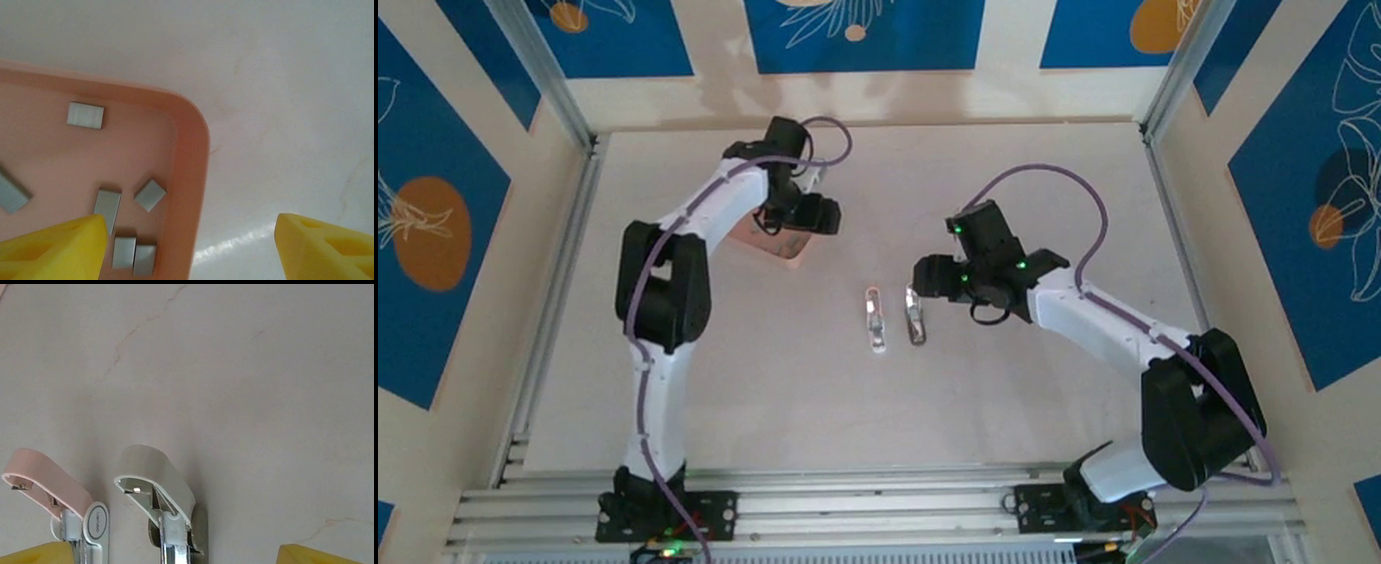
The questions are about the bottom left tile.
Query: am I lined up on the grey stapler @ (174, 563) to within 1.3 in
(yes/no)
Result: no
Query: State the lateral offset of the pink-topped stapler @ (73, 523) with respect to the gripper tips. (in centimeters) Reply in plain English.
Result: Centering the tool tip on the pink-topped stapler @ (73, 523) calls for a sideways translation of 6.2 cm left.
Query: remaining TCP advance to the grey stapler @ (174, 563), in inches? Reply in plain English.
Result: Along the gripper's pointing direction, the grey stapler @ (174, 563) lies ahead of the fingertips by 2.6 in.
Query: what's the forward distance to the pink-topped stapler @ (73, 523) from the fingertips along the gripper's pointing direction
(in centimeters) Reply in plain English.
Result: Along the tool axis, the pink-topped stapler @ (73, 523) sits beyond the tool tip by 9.2 cm.
